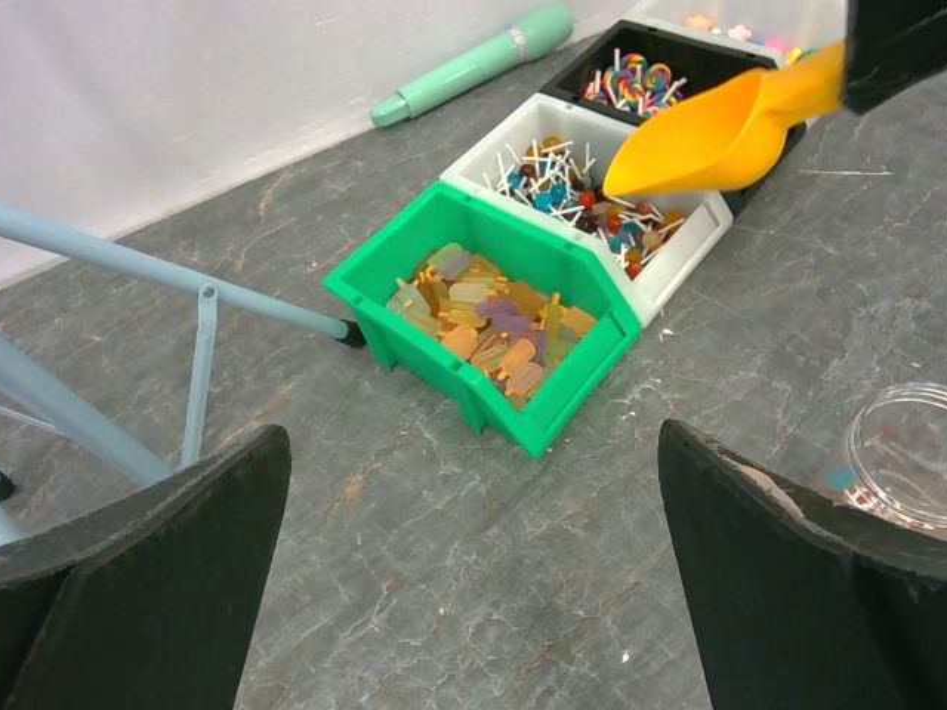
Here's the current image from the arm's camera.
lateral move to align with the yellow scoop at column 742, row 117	right 14.0cm
